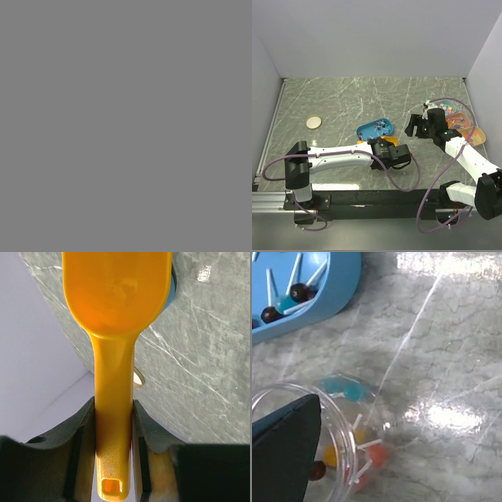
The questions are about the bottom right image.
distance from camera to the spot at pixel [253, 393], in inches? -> Approx. 12.6 in.
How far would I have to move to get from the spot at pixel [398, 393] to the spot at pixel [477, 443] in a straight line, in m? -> Approx. 0.061 m.
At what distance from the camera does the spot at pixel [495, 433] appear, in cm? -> Approx. 23.6 cm.
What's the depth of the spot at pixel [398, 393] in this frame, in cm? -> Approx. 26.4 cm.
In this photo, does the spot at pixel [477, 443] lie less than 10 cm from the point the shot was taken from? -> No.
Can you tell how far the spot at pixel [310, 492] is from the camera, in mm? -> Approx. 312 mm.
